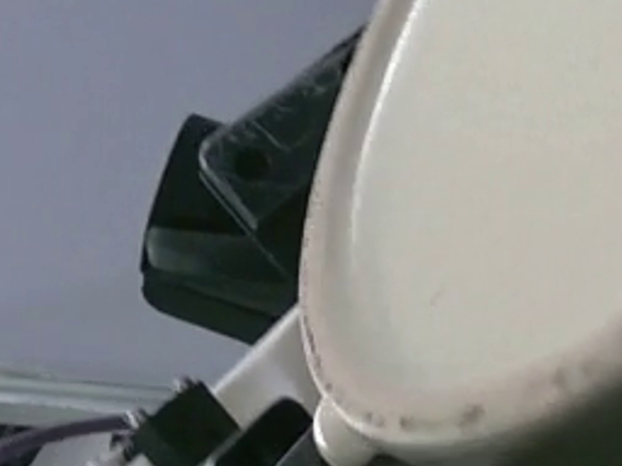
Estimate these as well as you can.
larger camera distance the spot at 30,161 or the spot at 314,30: the spot at 30,161
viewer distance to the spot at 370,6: 23.8 inches
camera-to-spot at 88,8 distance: 25.9 inches
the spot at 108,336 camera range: 32.6 inches
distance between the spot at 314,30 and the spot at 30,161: 9.9 inches
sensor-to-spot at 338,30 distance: 24.4 inches
